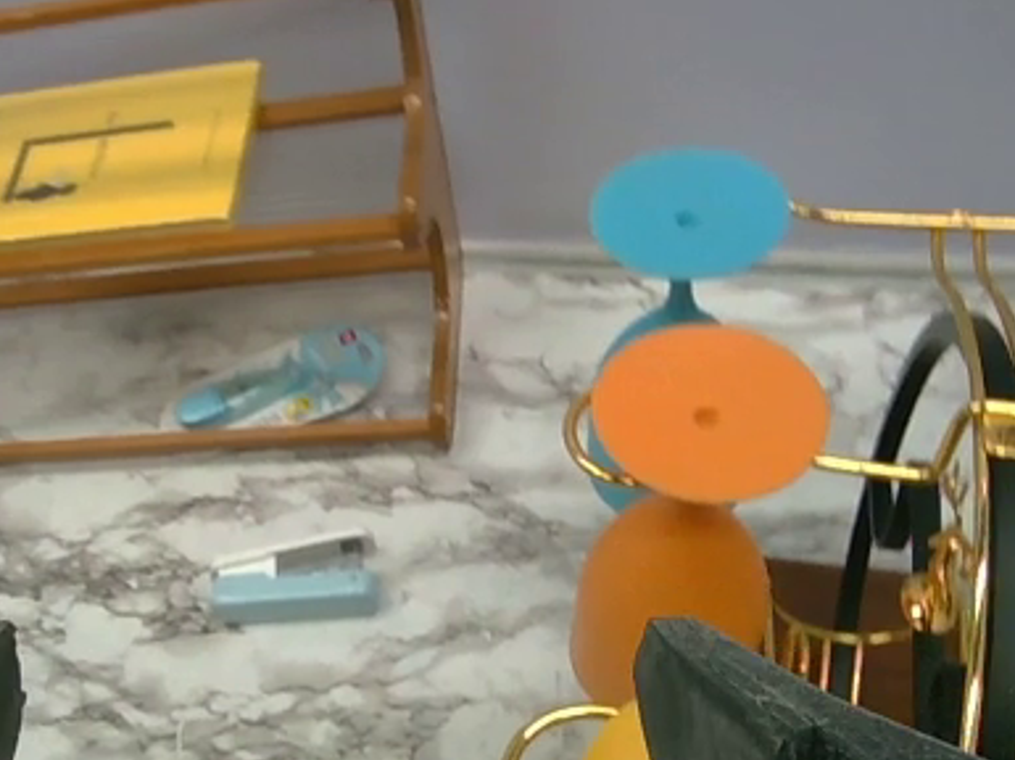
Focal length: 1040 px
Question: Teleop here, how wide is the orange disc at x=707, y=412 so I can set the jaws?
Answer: 7.5 cm

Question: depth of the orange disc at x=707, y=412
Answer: 34.0 cm

